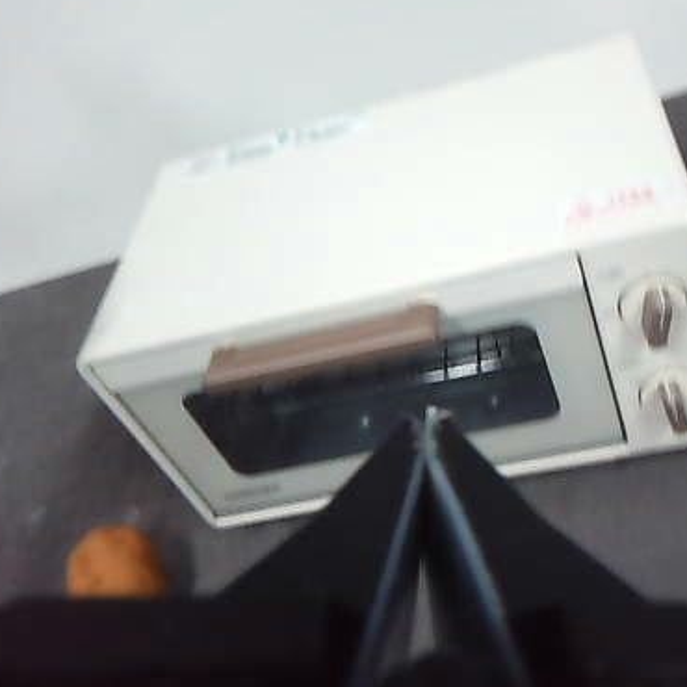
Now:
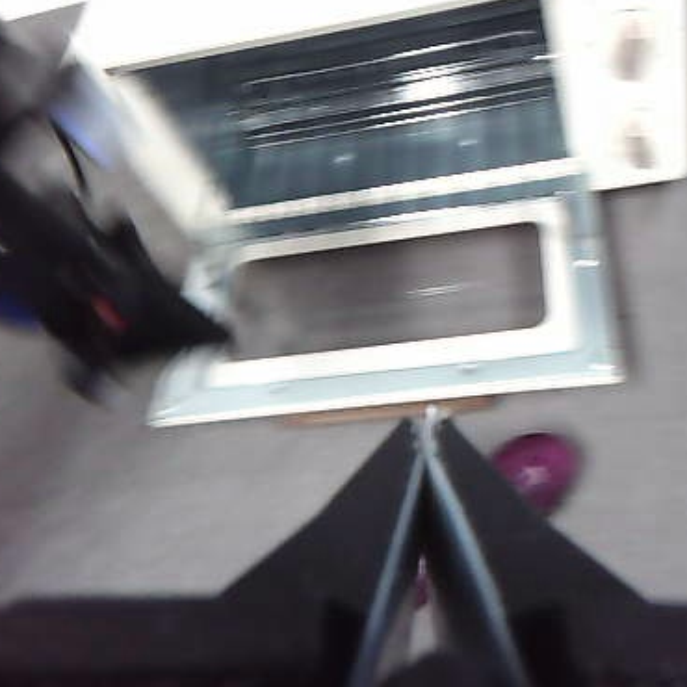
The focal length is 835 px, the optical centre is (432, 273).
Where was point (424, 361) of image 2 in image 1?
hidden
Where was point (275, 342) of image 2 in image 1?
hidden
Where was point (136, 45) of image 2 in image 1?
[153, 336]
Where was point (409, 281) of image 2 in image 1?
hidden
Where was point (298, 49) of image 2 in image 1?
hidden
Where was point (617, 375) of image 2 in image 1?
hidden
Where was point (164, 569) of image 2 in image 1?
out of view
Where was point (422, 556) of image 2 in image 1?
on the gripper
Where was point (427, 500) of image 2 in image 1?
on the gripper
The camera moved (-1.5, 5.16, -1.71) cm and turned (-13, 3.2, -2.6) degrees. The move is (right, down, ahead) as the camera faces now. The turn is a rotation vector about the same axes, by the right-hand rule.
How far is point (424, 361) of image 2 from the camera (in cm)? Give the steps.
In image 1: hidden, so can't triangulate
Depth ~ 53.2 cm
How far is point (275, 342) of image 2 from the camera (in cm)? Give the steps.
In image 1: hidden, so can't triangulate
Depth ~ 59.5 cm
